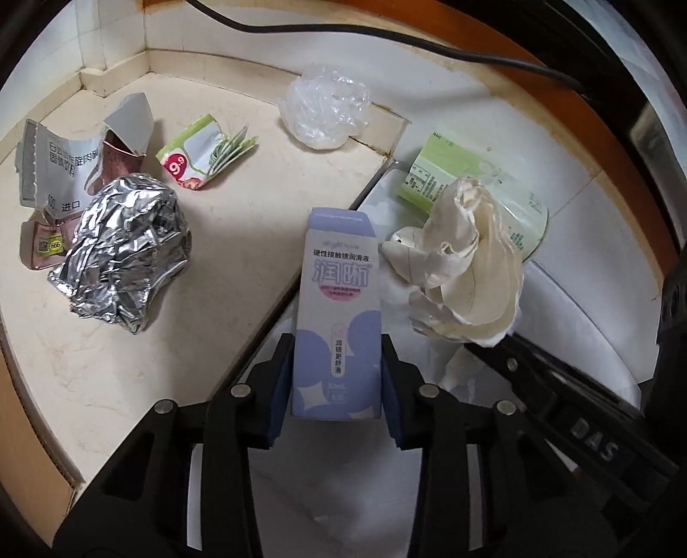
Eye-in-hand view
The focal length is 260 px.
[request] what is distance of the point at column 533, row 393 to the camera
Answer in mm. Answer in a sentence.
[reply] The z-distance from the camera to the point at column 533, row 393 is 77 mm.
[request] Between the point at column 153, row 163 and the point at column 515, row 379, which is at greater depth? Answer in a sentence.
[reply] Comparing how far the point at column 153, row 163 and the point at column 515, row 379 are from the camera, the farther is the point at column 153, row 163.
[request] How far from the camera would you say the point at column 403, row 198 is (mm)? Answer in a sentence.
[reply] Along the camera's viewing axis, the point at column 403, row 198 is 202 mm out.
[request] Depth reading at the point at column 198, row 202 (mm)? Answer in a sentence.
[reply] Seen from the camera, the point at column 198, row 202 lies at a depth of 160 mm.
